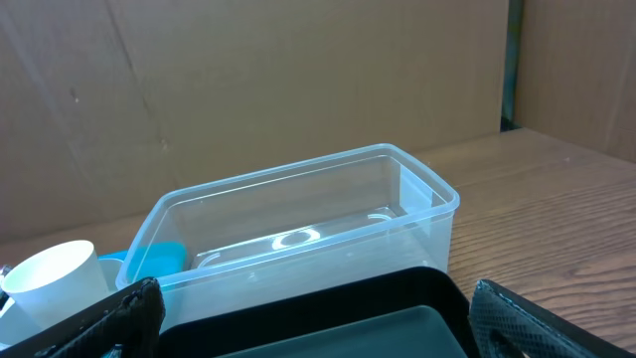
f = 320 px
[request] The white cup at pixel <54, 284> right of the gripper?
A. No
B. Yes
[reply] A
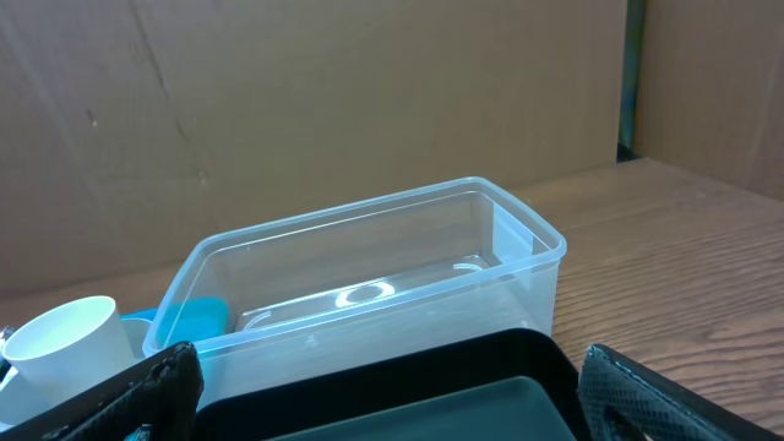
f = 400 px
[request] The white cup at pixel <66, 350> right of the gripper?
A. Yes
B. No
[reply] B
